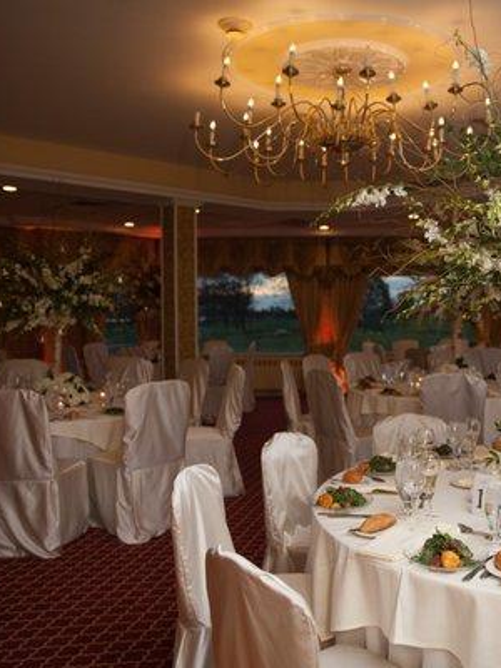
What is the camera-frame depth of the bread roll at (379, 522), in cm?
247.3
